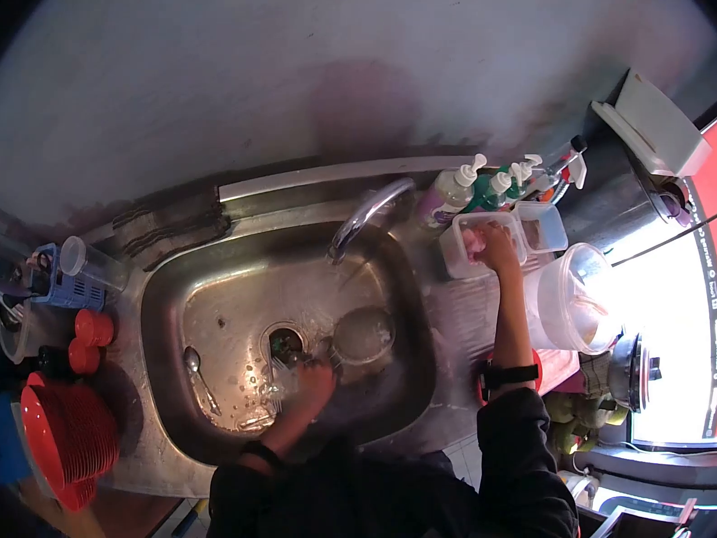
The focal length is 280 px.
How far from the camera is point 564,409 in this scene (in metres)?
1.01

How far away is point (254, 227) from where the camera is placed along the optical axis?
0.50 metres

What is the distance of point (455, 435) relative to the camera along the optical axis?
44.5 centimetres

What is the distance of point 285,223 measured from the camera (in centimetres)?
50.6

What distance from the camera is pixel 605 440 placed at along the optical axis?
0.81 m

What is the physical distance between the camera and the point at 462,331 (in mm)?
505

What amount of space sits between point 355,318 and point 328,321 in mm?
64

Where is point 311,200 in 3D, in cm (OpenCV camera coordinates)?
(-9.1, -13.2, 52.4)

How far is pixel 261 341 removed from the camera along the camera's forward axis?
58.6 cm

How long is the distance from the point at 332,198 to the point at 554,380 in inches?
26.07

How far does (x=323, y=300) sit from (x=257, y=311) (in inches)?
6.19

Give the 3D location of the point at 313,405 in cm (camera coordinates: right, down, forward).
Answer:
(-8.0, 23.8, 44.4)

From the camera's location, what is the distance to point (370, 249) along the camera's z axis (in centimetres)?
66.4

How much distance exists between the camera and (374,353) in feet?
1.77

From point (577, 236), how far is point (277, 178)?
87.3cm

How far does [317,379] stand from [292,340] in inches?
6.03

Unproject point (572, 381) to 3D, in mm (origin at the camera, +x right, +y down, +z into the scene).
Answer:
(923, 485, 868)
